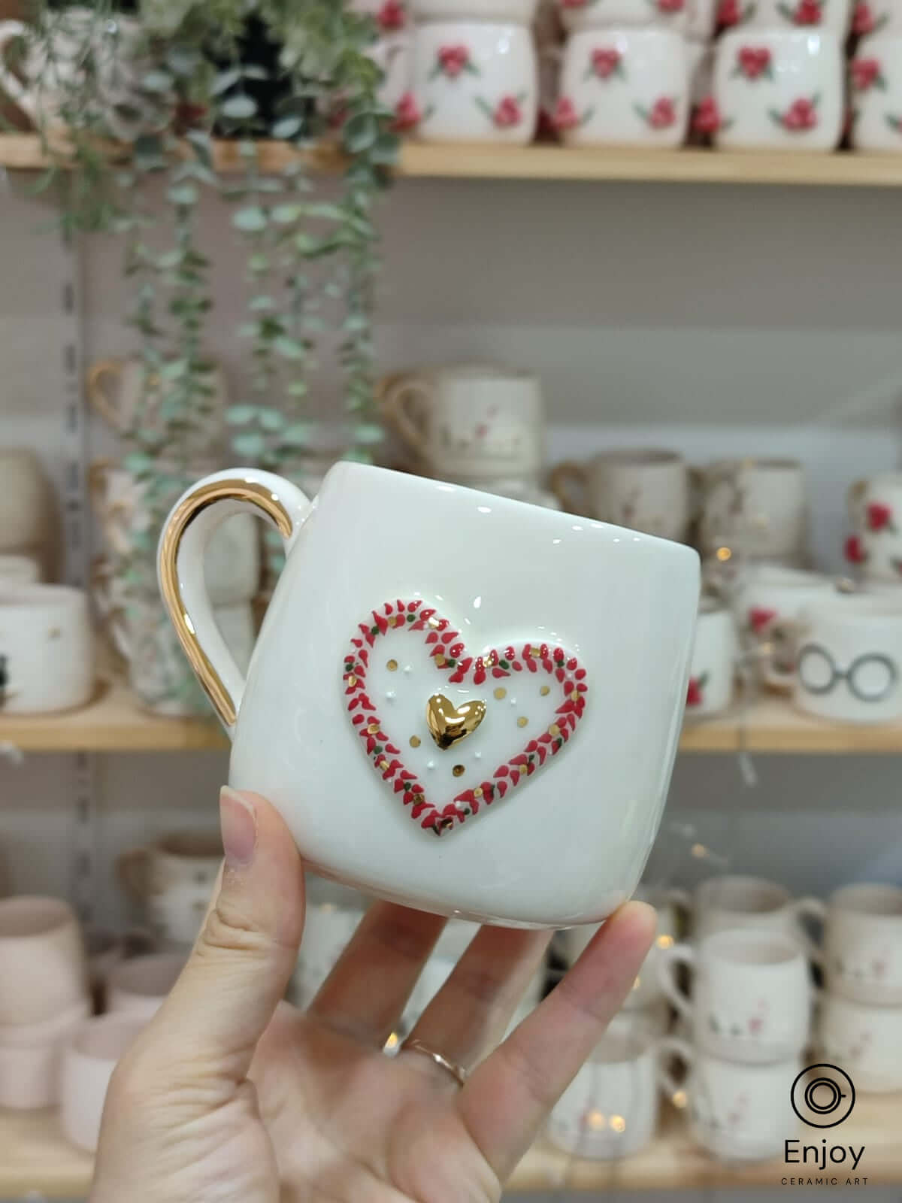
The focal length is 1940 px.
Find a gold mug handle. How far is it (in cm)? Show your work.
Pixel: (192, 574)
Endpoints: (230, 737), (237, 468)
Apparent span = √((237 - 230)² + (737 - 468)²) = 269 px
Physical span ≈ 5.7 cm
Depth = focal length × physical span / apparent span = 1940 × 5.7 / 269 = 41.1 cm
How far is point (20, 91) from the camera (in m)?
0.583
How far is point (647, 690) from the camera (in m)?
0.382
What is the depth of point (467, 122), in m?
0.604
